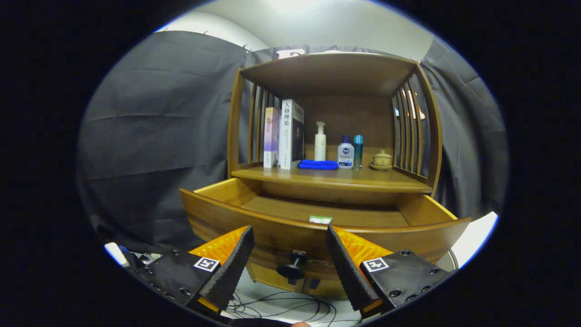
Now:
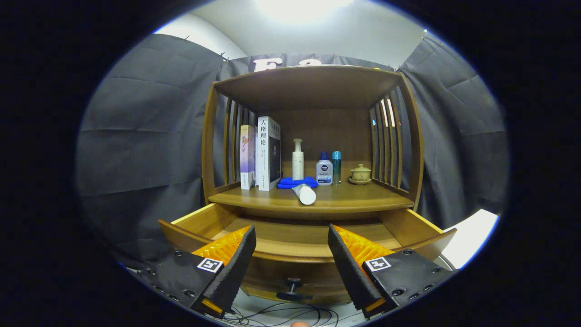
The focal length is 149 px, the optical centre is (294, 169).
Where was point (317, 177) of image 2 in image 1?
[339, 159]
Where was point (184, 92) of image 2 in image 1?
[208, 80]
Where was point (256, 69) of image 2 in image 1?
[279, 58]
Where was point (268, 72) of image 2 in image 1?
[291, 59]
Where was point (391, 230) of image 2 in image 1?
[407, 217]
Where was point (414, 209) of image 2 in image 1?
[431, 195]
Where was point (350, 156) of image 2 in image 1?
[372, 143]
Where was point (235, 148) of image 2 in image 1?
[260, 130]
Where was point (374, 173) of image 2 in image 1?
[395, 161]
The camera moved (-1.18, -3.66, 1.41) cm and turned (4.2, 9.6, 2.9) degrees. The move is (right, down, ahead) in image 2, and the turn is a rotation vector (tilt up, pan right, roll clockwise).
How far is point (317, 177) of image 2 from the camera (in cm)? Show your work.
Match in image 1: (339, 159)
Lens distortion: small
With the camera's turn undone = (339, 159) rotated by (-4.2, -9.6, -2.9) degrees = (312, 169)
Shift in y = 169 − 177 = -8 px, too small to triangulate
Depth by eye ≈ 53.0 cm
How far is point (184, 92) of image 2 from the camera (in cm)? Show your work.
Match in image 1: (208, 80)
Lens distortion: too large to triangulate
Depth by eye ≈ 70.3 cm
